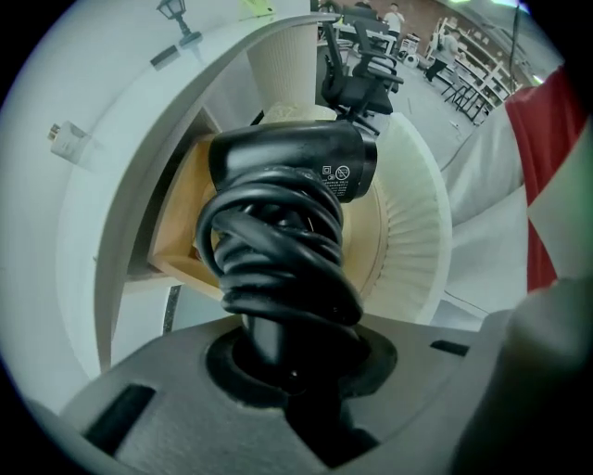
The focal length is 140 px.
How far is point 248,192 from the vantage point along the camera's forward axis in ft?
0.214

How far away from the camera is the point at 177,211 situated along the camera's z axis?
0.194 metres

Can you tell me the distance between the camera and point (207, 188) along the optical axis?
0.247 m

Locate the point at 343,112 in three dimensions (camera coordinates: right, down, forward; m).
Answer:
(0.509, -1.352, 1.183)

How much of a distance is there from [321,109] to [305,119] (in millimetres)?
100

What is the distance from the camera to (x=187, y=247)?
23.4cm

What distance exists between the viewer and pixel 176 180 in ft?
0.582

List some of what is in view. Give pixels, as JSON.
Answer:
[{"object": "hair dryer", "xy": [288, 168]}]

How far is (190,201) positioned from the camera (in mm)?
218

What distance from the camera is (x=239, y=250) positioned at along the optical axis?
67 mm

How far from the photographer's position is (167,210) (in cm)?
17.3

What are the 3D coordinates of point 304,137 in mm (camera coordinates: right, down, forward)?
(6, -76, 94)
